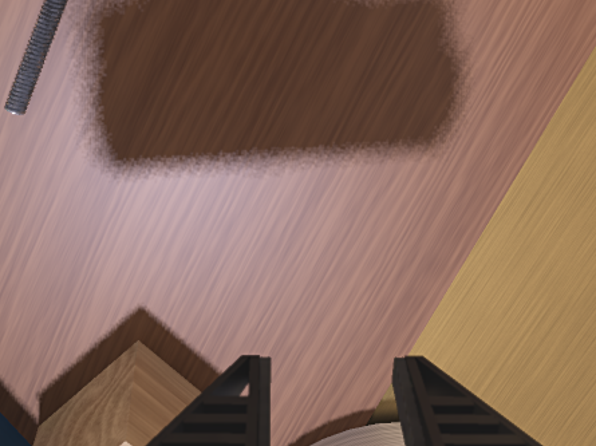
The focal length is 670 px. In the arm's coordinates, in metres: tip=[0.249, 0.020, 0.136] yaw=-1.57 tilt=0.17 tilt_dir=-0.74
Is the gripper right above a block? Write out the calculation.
Block: at (105, 425)
Spot straight below the gripper: (280, 206)
Error right in the picture ≈ -0.045 m
Error up in the picture ≈ -0.043 m
Picture right, in the arm's axes = (cos(yaw), sin(yaw)) = (cos(-1.57), sin(-1.57)) = (0.001, -1.000)
Picture up, in the arm's axes = (-sin(yaw), cos(yaw)) = (1.000, 0.001)
Move = error right · picture right + error up · picture up = -0.045 · (0.001, -1.000) + (-0.043) · (1.000, 0.001) = (-0.043, 0.045) m
Goal = tip + move = (0.249, 0.020) + (-0.043, 0.045) = (0.206, 0.065) m
Length of the move = √((-0.043)² + 0.045²) = 0.062 m
Lined up (within 0.02 m)? 0.062 ≥ 0.02, so no
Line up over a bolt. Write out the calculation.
Bolt: at (43, 31)
Spot straight below the gripper: (280, 206)
Error right in the picture ≈ -0.054 m
Error up in the picture ≈ 0.047 m
Picture right, in the arm's axes = (cos(yaw), sin(yaw)) = (cos(-1.57), sin(-1.57)) = (0.001, -1.000)
Picture up, in the arm's axes = (-sin(yaw), cos(yaw)) = (1.000, 0.001)
Move = error right · picture right + error up · picture up = -0.054 · (0.001, -1.000) + 0.047 · (1.000, 0.001) = (0.047, 0.054) m
Goal = tip + move = (0.249, 0.020) + (0.047, 0.054) = (0.296, 0.074) m
Length of the move = √(0.047² + 0.054²) = 0.072 m
Lined up before moving (within 0.02 m)? 0.072 ≥ 0.02, so no
